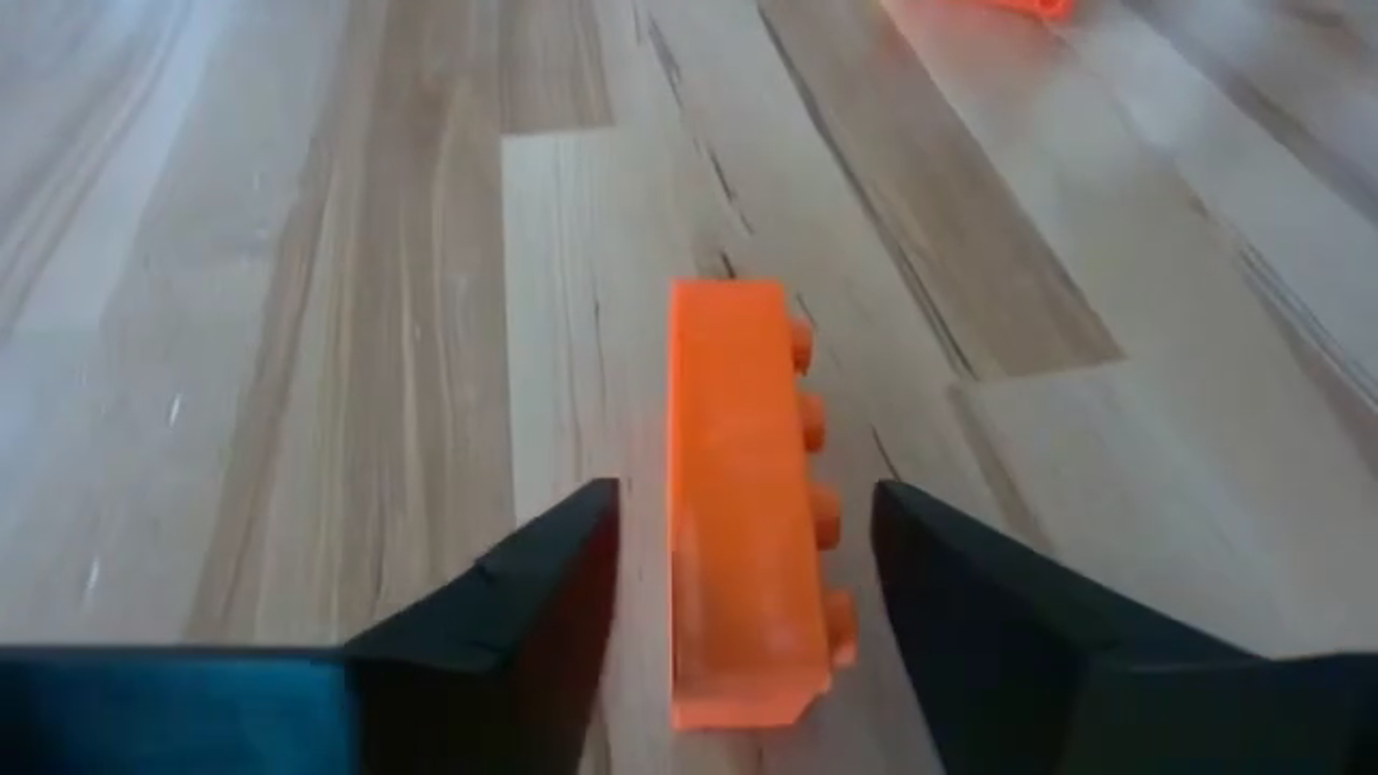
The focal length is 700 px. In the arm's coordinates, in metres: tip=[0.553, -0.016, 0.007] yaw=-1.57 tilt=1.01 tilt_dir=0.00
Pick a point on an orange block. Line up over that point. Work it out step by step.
Orange block: pixel (746, 502)
Where the gripper would land: (758, 515)
Offset right in the image ≈ -0.003 m
Offset up in the image ≈ -0.006 m
Image right, in the arm's axes = (cos(yaw), sin(yaw)) = (cos(-1.57), sin(-1.57)) = (0.001, -1.000)
Image up, in the arm's axes = (-sin(yaw), cos(yaw)) = (1.000, 0.001)
Move = offset right * image right + offset up * image up = -0.003 * (0.001, -1.000) + (-0.006) * (1.000, 0.001) = (-0.006, 0.003) m
Target = tip + move = (0.553, -0.016) + (-0.006, 0.003) = (0.547, -0.013) m
Length of the move = sqrt((-0.006)^2 + 0.003^2) = 0.007 m
Lined up to begin with (within 0.02 m)? 0.007 < 0.02, so yes
